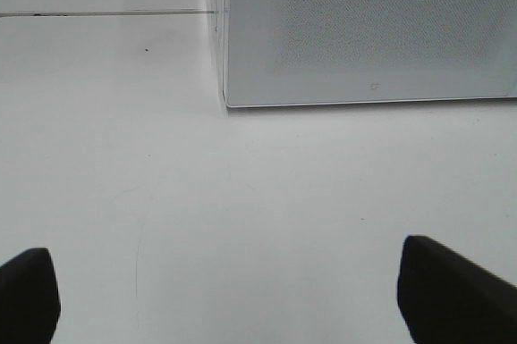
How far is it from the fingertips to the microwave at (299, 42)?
approx 408 mm
